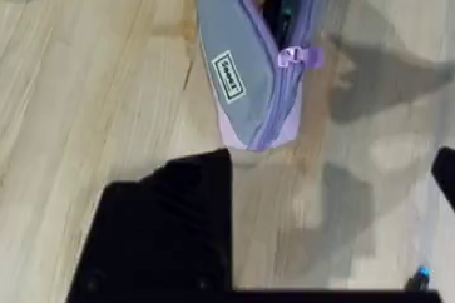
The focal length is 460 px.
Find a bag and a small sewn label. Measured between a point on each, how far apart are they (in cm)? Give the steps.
Bag: pixel (256, 69), depth ≈ 34.7 cm
Small sewn label: pixel (223, 63), depth ≈ 37.0 cm
Offset across the image ≈ 2.6 cm
Depth offset = 37.0 - 34.7 = 2.3 cm
Distance = sqrt(offset across the image^2 + depth offset^2) = sqrt(2.6^2 + 2.3^2) = 3.5 cm
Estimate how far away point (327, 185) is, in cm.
41.5
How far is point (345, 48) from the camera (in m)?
0.440
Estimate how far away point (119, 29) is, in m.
0.440
